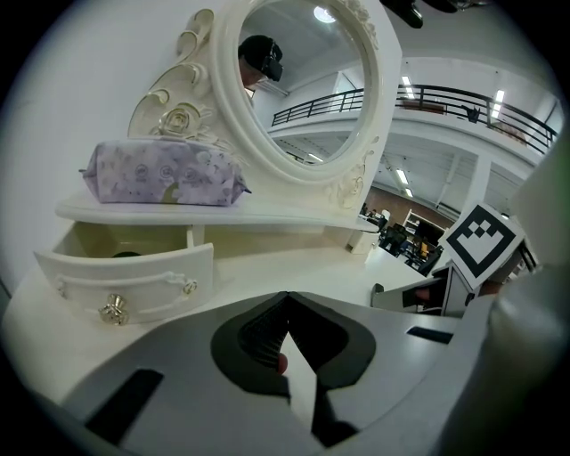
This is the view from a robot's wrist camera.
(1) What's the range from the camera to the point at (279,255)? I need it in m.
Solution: Depth: 0.263 meters.
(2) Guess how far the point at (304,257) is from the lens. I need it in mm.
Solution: It's about 283 millimeters away.
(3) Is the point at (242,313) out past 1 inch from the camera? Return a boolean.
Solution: True
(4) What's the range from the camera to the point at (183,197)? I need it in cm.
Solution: Somewhere near 11.7 centimeters.
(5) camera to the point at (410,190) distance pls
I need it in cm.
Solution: Estimated at 355.0 centimeters.
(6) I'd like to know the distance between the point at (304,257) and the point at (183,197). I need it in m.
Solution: ~0.239 meters
